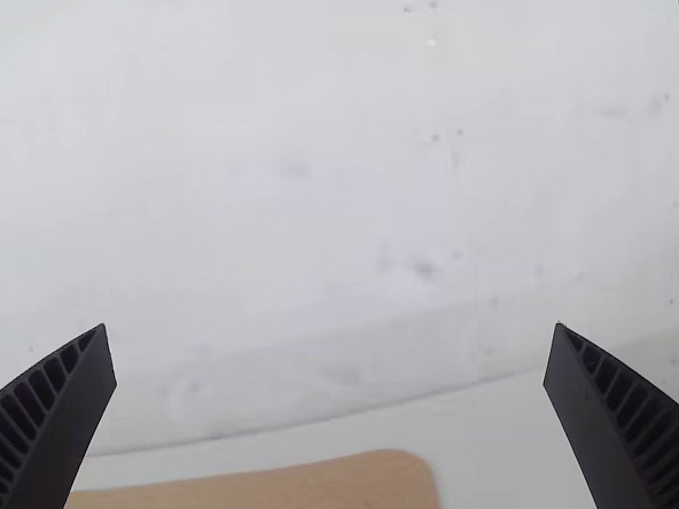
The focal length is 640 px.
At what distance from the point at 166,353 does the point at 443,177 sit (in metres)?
0.39

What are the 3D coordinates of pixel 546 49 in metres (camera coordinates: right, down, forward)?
(0.233, -0.232, 0.644)

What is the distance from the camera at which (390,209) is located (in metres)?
0.70

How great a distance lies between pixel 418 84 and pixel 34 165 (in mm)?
438

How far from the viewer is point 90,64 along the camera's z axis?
605 millimetres

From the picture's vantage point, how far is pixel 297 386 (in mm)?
769

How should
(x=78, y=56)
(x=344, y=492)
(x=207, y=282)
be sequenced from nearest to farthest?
1. (x=344, y=492)
2. (x=78, y=56)
3. (x=207, y=282)

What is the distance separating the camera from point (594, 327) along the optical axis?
0.78 m

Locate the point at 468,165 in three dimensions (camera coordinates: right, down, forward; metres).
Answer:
(0.143, -0.099, 0.686)

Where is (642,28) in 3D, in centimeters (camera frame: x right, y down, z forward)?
(37.1, -28.0, 63.9)

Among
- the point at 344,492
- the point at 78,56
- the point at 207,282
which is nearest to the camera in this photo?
the point at 344,492

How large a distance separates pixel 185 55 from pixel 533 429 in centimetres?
49.1

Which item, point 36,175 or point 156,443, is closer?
point 36,175

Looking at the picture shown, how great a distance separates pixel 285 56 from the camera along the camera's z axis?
626mm

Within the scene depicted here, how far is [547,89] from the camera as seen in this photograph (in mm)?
661

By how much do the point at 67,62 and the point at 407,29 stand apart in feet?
1.22

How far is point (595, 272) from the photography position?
0.75 m

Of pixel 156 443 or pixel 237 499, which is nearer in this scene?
pixel 237 499

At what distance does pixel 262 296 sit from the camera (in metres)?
0.72

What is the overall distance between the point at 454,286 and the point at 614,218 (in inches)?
8.85

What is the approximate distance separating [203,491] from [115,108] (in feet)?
1.33

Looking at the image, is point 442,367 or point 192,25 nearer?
point 192,25

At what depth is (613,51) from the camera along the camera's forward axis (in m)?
0.65
